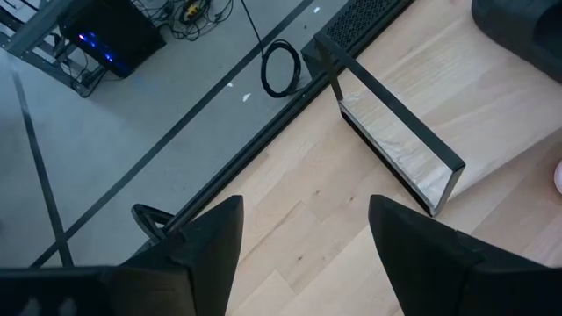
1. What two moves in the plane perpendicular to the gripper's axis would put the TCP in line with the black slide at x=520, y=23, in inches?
It's 10.9 inches to the right and 3.8 inches up in the gripper's frame.
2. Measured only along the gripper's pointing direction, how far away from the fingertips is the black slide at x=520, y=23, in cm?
The black slide at x=520, y=23 is 28.4 centimeters ahead.
